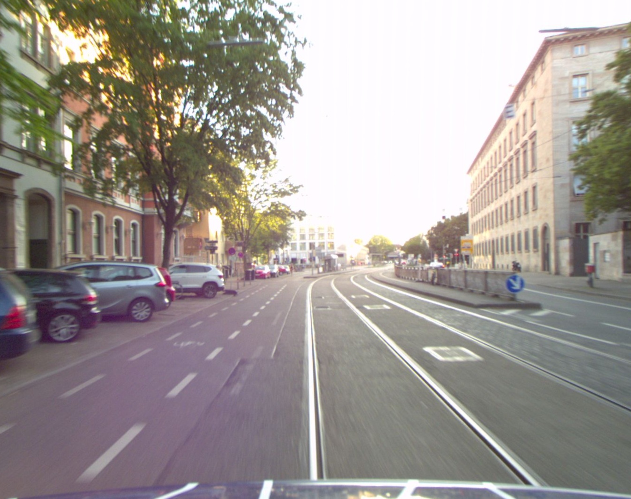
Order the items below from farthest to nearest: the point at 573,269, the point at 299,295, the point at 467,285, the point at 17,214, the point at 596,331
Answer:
1. the point at 573,269
2. the point at 299,295
3. the point at 467,285
4. the point at 17,214
5. the point at 596,331

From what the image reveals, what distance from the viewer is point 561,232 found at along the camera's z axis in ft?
128

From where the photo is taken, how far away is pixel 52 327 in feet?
25.6

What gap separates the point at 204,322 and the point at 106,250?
1193 centimetres

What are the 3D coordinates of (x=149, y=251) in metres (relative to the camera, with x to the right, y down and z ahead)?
(-10.81, 0.16, 26.41)

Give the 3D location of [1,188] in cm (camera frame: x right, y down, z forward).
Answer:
(-1079, -208, 1358)

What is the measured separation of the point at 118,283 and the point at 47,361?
466cm

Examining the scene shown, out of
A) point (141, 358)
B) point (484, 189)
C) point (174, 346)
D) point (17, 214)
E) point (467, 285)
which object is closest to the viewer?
point (141, 358)

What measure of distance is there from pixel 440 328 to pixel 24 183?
49.6ft

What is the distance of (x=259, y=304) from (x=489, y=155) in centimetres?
6351

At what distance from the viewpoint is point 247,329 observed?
11.0 m

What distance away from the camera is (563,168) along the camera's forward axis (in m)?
39.1

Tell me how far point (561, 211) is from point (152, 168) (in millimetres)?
35387

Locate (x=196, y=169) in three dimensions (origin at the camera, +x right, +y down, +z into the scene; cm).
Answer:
(-395, -260, 1369)

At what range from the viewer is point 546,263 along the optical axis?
4252 cm

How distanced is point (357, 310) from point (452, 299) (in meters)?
4.45

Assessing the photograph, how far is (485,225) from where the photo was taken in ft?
249

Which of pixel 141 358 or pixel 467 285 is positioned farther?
pixel 467 285

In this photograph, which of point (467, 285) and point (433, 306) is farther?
point (467, 285)

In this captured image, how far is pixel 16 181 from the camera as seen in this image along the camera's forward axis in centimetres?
1435

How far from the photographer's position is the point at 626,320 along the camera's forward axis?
12935 millimetres

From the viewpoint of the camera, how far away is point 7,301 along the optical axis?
5.50 m

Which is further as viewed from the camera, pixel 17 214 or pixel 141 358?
pixel 17 214
